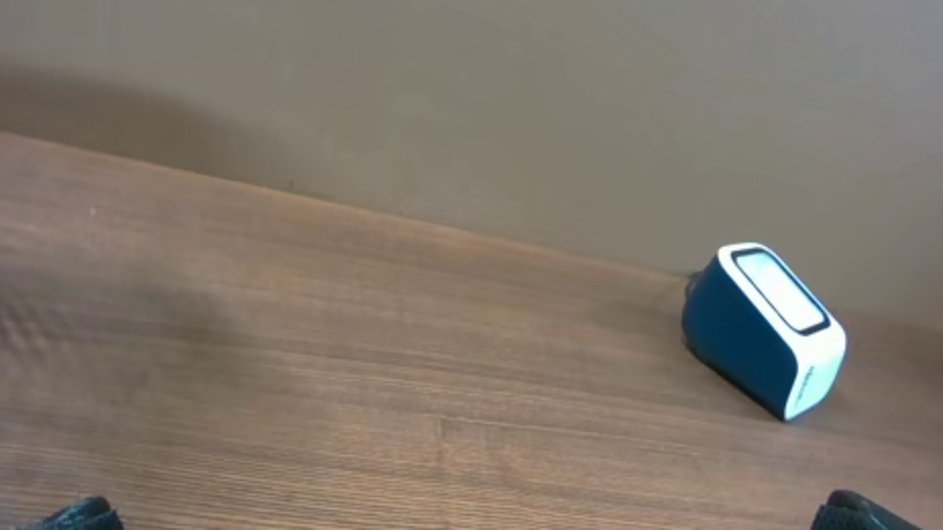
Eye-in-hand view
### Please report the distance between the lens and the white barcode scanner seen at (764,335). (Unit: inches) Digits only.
19.0

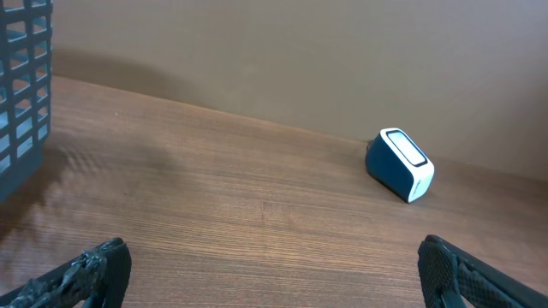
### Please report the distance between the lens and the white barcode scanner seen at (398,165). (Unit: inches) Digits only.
19.0

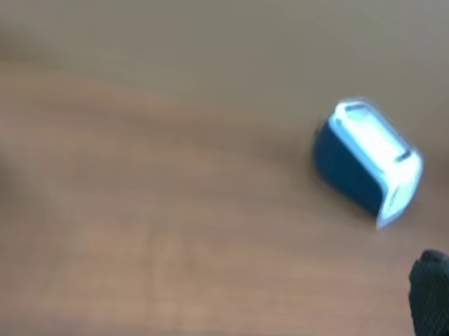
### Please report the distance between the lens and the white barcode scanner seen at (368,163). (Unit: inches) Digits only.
19.2

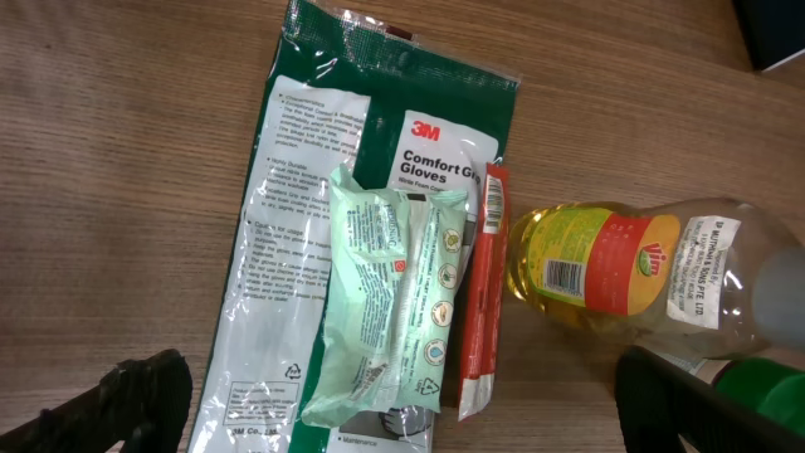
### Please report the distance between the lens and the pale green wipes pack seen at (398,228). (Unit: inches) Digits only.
7.7

